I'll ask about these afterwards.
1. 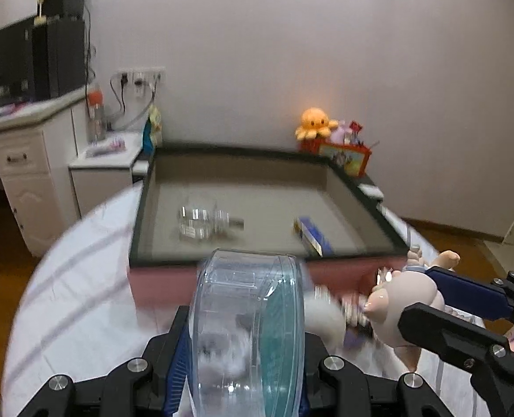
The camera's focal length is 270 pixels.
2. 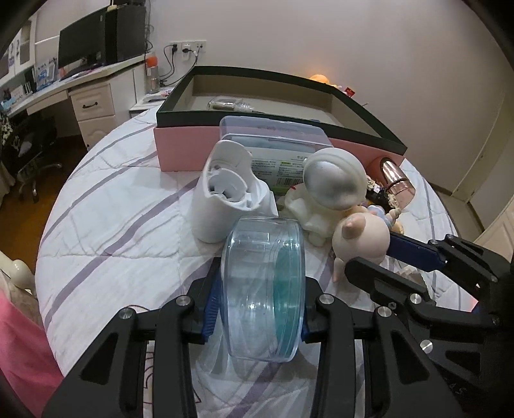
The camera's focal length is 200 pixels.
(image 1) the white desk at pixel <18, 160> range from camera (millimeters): 747
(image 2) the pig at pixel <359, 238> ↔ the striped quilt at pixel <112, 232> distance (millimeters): 166
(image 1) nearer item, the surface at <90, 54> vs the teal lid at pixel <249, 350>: teal lid at pixel <249, 350>
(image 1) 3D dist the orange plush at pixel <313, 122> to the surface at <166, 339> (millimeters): 1280
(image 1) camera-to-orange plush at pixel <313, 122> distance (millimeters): 1237
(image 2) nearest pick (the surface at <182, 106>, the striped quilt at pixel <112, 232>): striped quilt at pixel <112, 232>
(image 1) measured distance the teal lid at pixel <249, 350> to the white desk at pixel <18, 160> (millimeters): 1171
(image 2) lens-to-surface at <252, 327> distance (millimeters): 67
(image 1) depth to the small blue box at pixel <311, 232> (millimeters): 316
